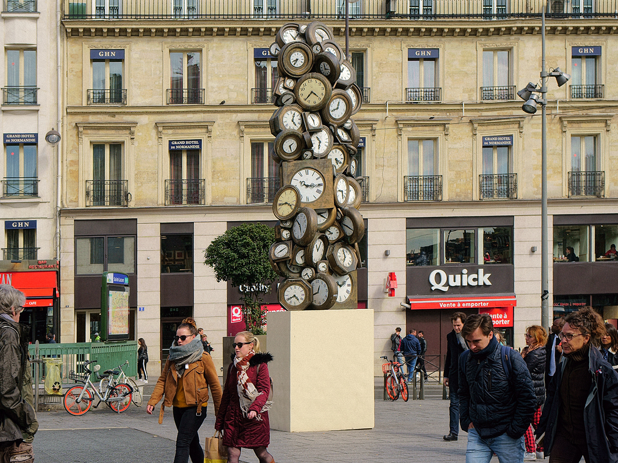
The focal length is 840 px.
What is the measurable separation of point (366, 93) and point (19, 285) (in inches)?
605

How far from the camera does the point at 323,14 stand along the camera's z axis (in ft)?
112

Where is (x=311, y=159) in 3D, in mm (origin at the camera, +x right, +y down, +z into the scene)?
(41, -1211, 14150)

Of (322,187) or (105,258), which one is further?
(105,258)

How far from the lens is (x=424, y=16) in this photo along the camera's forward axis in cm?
3351

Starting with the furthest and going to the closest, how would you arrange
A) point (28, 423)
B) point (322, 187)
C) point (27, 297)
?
1. point (27, 297)
2. point (322, 187)
3. point (28, 423)

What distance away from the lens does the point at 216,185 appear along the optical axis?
32827 mm

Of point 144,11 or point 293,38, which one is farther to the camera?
point 144,11

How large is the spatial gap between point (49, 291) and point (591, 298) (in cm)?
2109

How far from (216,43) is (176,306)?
10.6 metres

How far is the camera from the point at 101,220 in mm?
32368

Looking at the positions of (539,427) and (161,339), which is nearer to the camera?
(539,427)

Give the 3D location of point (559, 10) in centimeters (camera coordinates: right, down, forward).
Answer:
(1013, -894, 3404)

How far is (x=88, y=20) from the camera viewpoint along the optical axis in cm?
3249

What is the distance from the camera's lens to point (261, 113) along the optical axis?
33.2m

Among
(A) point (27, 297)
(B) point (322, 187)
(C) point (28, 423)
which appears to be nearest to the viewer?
(C) point (28, 423)

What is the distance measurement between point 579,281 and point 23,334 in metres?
29.9

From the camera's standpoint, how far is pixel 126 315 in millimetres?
20912

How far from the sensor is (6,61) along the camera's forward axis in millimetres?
32555

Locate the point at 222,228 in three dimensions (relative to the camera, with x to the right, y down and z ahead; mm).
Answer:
(-3395, -114, 32572)

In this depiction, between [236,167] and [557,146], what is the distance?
12.7 m

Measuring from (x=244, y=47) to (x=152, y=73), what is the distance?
12.4ft

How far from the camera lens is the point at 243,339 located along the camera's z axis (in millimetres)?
7891
